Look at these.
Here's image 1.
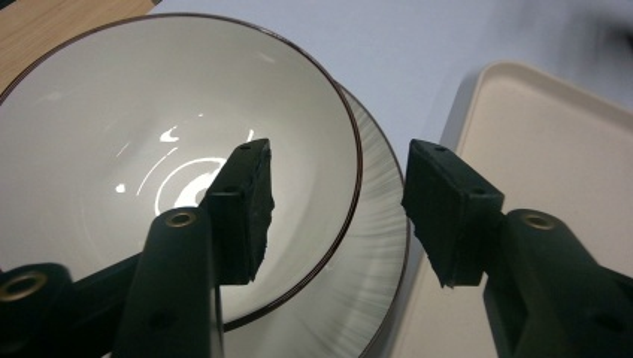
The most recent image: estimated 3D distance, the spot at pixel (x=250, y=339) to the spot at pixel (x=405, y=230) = 8cm.
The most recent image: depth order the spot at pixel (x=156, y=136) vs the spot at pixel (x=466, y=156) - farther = The spot at pixel (x=466, y=156).
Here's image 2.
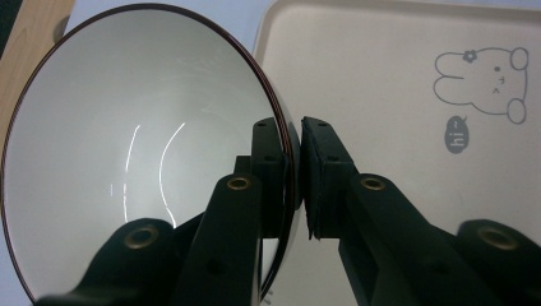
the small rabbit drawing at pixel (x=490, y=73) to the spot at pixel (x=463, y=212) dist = 12cm.
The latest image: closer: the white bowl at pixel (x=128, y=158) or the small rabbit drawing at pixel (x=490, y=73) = The white bowl.
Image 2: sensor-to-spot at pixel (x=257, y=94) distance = 13cm.
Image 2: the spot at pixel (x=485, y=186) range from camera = 22cm.
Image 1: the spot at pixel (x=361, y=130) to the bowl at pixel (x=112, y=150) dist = 13cm.
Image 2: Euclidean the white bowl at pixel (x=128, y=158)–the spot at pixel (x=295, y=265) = 15cm.
